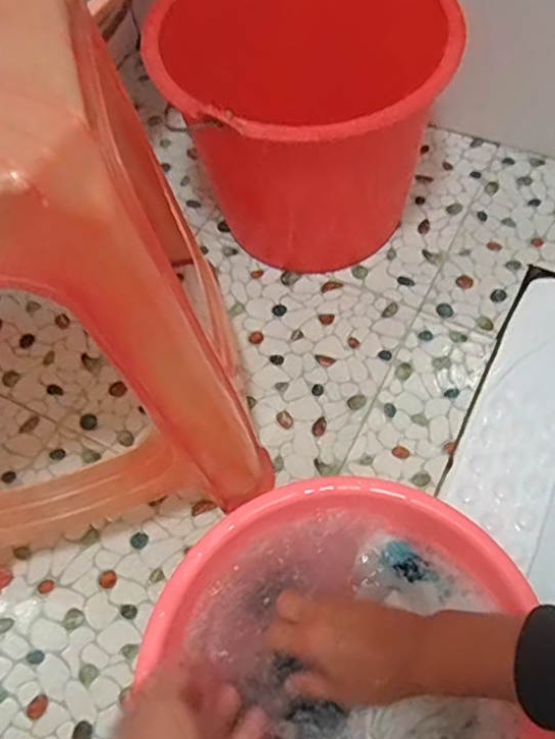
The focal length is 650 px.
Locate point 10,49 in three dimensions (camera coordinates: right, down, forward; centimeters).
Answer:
(-13.7, -16.4, 33.7)

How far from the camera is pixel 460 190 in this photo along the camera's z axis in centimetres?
83.5

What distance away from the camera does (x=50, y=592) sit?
25.26 inches

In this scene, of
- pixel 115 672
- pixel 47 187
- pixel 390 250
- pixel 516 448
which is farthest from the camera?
pixel 390 250

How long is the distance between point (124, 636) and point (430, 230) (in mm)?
575

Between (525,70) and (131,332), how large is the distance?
25.70 inches

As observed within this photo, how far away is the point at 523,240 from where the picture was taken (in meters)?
0.788

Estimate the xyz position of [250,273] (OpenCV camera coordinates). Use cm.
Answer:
(-3.3, -11.9, 80.3)

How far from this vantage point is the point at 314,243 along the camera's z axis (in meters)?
0.728

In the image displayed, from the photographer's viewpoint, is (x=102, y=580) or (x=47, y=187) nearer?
(x=47, y=187)

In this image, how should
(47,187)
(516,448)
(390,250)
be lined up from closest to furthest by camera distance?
(47,187)
(516,448)
(390,250)

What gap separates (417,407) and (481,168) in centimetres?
36.8

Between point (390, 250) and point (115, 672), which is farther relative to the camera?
point (390, 250)

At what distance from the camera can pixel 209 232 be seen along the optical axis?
835mm

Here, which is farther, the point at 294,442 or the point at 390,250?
the point at 390,250

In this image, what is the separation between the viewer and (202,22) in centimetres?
74.1

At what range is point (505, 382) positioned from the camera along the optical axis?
708 millimetres

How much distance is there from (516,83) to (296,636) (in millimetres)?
705

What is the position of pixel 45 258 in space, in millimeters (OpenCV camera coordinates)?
(-119, -57, 339)

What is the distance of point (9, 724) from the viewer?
589 mm

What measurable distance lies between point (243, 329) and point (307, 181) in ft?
0.659

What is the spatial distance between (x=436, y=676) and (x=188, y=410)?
25.6 centimetres

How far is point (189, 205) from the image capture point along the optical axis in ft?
2.830
